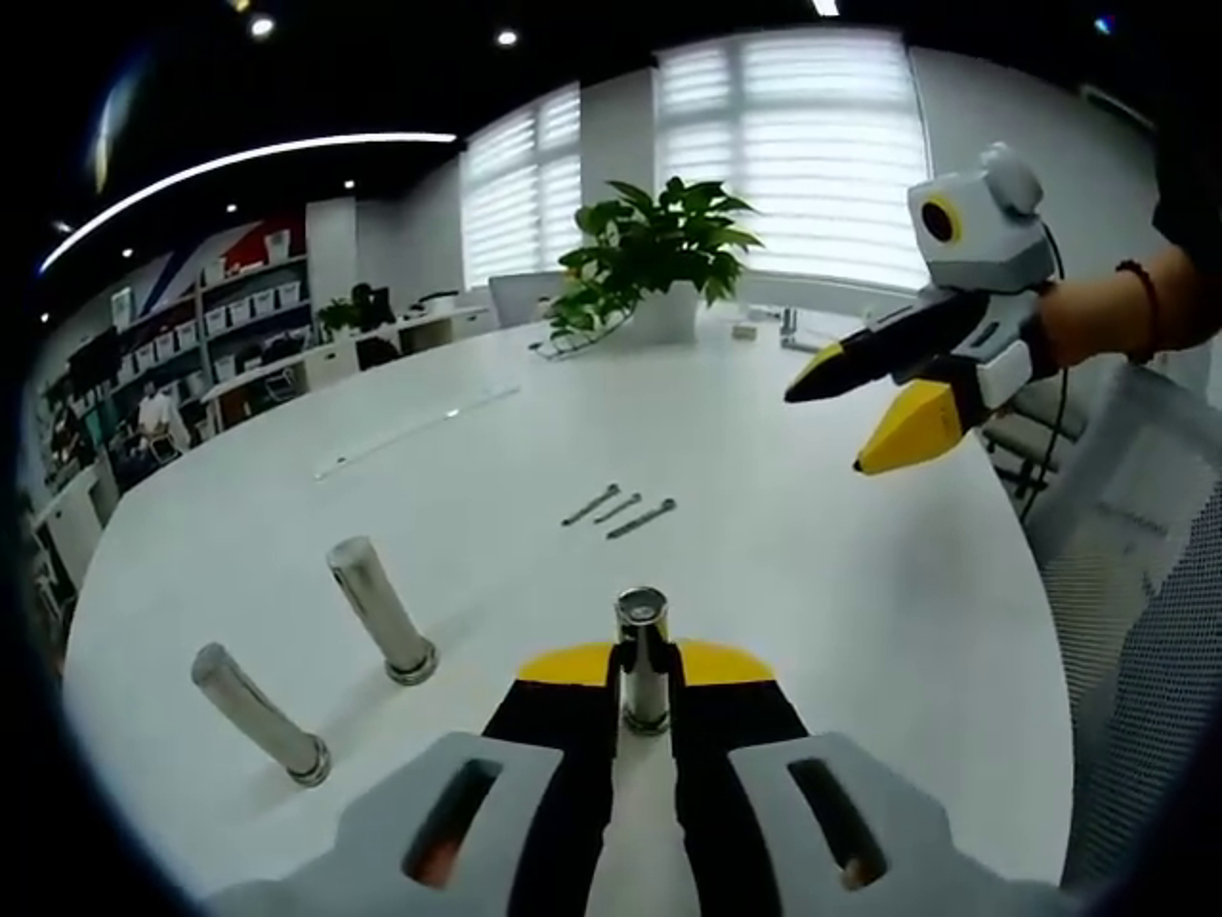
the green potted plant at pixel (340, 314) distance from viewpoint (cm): 244.1
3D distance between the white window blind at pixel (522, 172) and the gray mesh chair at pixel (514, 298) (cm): 252.3
